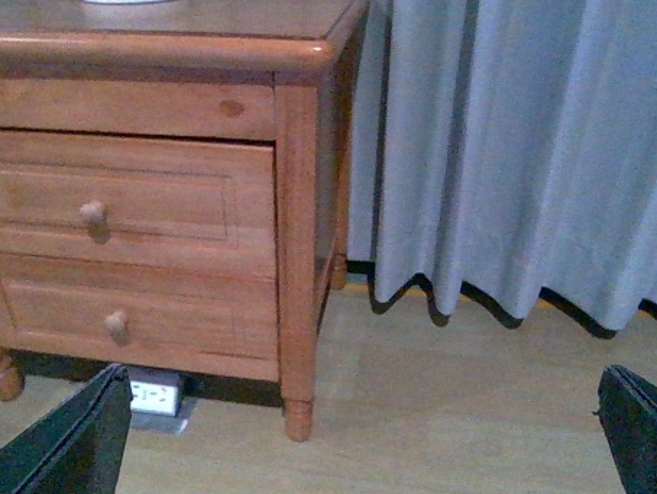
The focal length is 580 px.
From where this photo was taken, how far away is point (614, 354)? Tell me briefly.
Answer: 35.7 inches or so.
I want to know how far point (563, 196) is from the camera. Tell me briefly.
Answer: Estimated at 31.6 inches.
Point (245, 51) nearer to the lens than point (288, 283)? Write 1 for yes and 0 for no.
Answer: 1
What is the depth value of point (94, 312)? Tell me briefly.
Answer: About 25.4 inches.
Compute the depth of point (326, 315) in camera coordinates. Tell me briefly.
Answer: About 38.6 inches.
